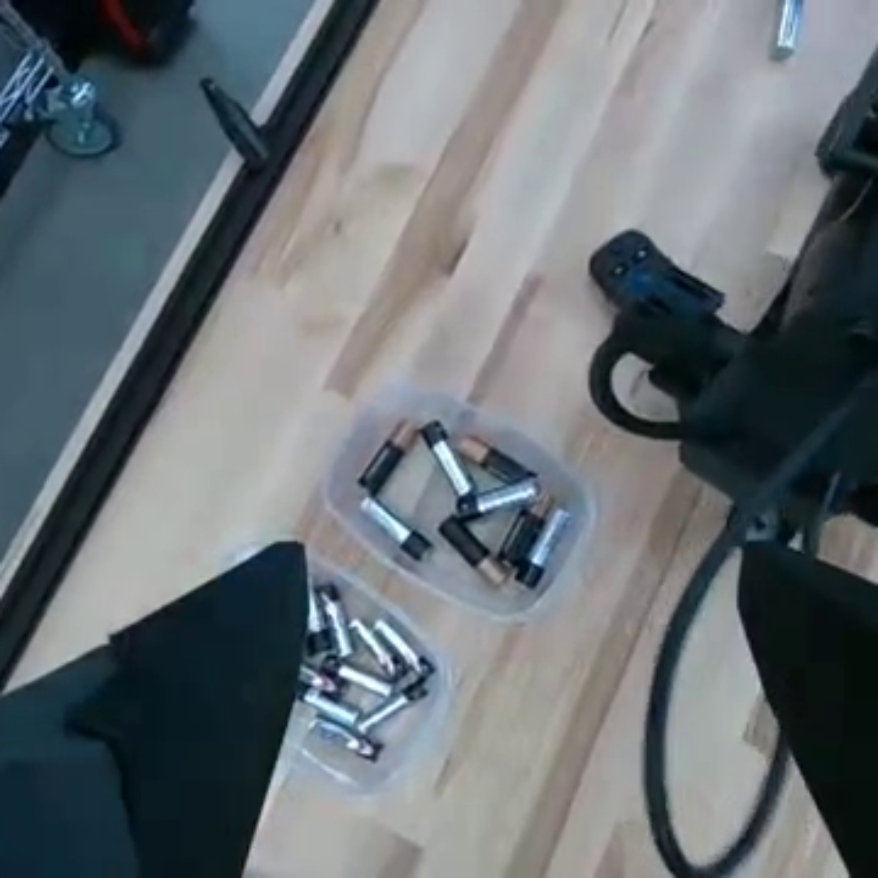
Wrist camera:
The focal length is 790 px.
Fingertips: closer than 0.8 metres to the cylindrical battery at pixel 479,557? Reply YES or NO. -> YES.
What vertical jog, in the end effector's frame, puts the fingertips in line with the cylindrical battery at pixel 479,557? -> Down 0.171 metres.
